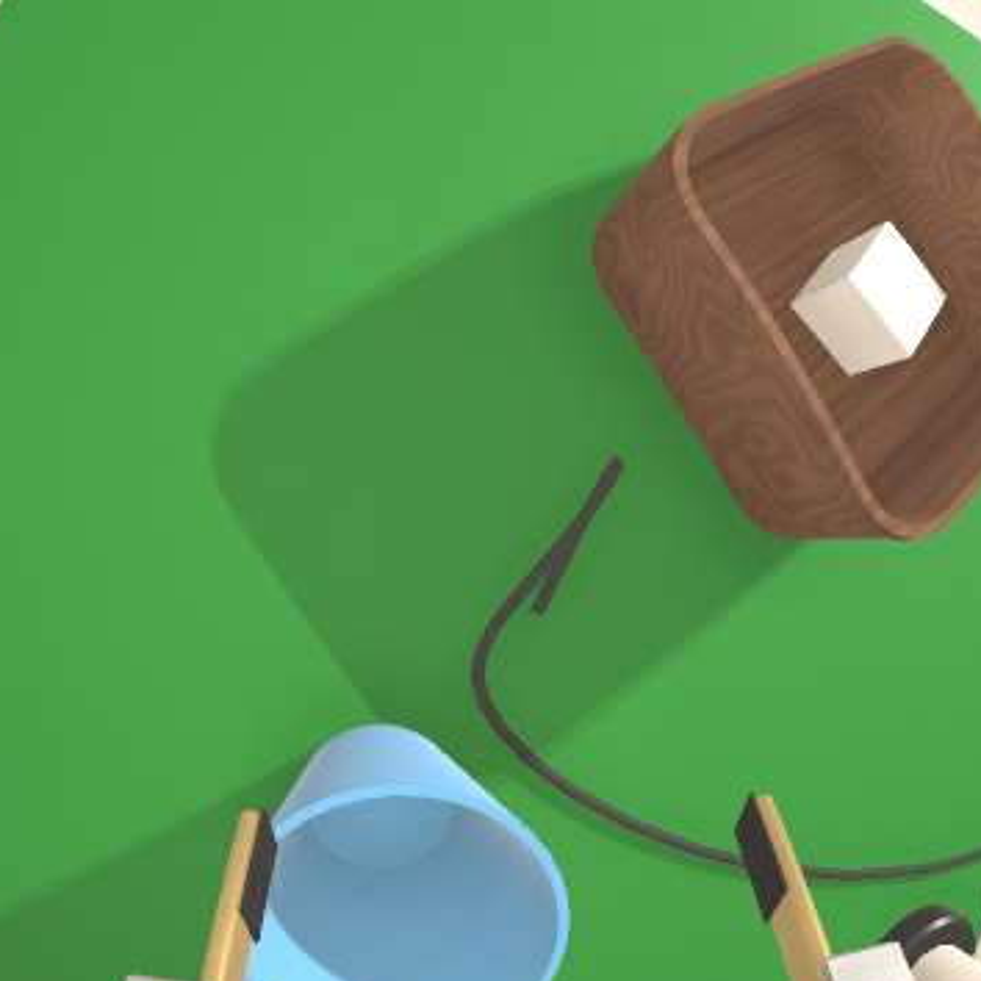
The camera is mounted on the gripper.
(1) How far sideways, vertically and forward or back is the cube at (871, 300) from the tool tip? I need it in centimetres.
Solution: right 16.1, then up 7.3, then forward 17.7
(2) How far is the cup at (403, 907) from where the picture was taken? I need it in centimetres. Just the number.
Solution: 23.5
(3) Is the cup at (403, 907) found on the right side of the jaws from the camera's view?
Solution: No.
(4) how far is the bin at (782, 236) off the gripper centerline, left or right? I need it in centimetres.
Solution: right 14.3
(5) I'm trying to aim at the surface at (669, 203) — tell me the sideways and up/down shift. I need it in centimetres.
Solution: right 5.9, then up 10.4
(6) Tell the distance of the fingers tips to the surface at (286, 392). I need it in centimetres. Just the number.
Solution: 18.6
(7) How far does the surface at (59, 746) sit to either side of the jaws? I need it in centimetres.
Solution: left 16.9
